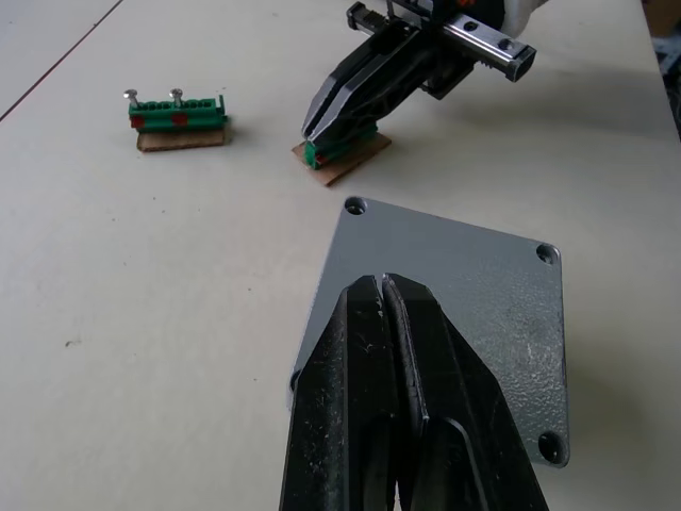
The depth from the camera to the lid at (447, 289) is 0.130 m.
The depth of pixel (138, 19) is 0.281 m.
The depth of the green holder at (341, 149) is 0.224 m.
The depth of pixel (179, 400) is 0.158 m.
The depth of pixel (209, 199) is 0.209 m.
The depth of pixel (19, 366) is 0.158 m.
